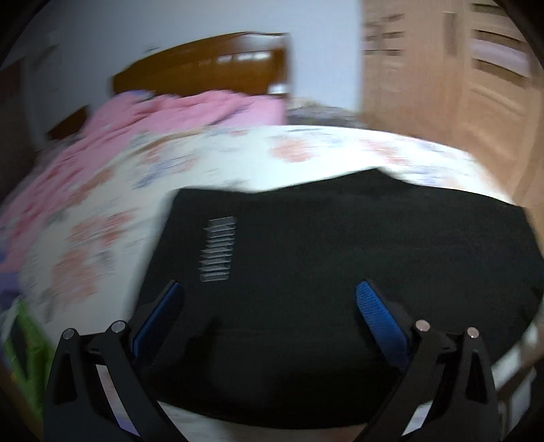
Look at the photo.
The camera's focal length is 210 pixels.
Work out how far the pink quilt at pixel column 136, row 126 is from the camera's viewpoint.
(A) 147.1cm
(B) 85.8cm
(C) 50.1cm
(B) 85.8cm
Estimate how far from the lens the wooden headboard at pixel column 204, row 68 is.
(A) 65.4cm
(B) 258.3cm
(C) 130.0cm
(C) 130.0cm
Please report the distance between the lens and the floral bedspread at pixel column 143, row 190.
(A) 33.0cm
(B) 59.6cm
(A) 33.0cm
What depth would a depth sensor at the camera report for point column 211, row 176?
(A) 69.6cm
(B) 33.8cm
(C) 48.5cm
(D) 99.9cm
(B) 33.8cm
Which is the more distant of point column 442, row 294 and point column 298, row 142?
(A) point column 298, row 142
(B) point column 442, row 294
(A) point column 298, row 142
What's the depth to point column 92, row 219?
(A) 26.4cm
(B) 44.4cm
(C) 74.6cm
(A) 26.4cm
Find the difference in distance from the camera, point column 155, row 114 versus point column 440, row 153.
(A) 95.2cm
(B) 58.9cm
(B) 58.9cm
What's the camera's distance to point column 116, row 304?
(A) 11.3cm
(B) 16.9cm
(B) 16.9cm
